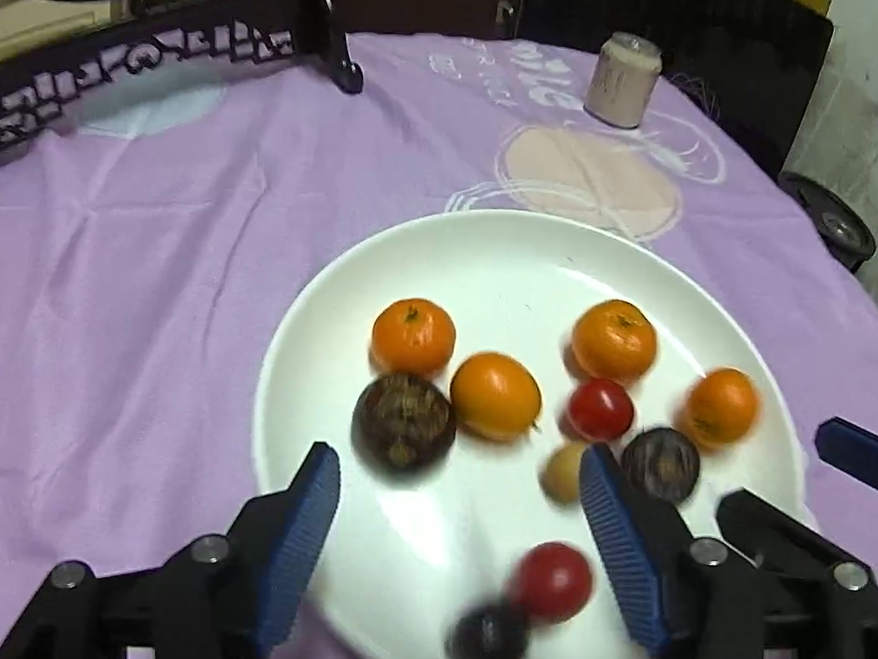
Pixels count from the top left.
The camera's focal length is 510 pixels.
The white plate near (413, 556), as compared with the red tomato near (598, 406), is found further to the left in the image.
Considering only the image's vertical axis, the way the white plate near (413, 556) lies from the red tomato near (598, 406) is down.
